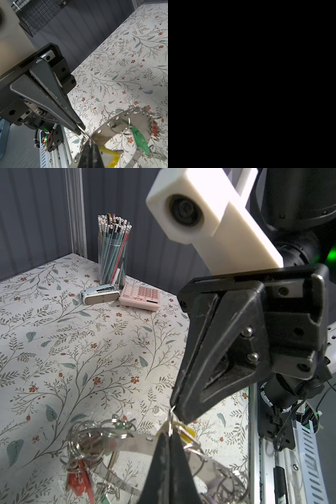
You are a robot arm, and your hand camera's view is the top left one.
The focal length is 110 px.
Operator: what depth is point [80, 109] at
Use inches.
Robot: It's roughly 18.6 in from the lens.
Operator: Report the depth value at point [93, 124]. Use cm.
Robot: Roughly 39.3 cm from the viewpoint.
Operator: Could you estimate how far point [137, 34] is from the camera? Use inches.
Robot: Close to 20.5 in.
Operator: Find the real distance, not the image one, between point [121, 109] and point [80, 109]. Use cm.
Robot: The distance is about 17.8 cm.
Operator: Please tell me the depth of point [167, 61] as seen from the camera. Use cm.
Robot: Estimated at 35.4 cm.
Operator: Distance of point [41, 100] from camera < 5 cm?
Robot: No
